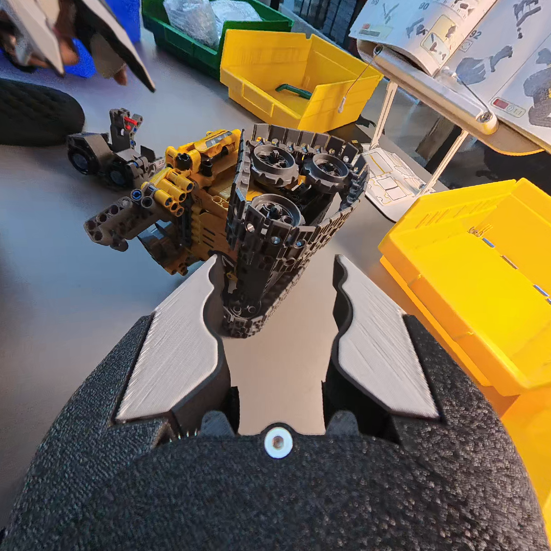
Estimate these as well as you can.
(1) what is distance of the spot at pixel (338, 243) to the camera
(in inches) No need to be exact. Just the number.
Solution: 14
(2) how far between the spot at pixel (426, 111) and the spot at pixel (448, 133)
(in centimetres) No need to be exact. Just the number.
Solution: 163
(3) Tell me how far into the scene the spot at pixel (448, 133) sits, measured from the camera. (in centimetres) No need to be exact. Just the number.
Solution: 214
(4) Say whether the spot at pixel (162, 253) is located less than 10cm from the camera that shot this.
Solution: No.
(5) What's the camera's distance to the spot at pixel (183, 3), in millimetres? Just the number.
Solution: 500
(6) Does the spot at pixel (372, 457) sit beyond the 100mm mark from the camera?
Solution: No.
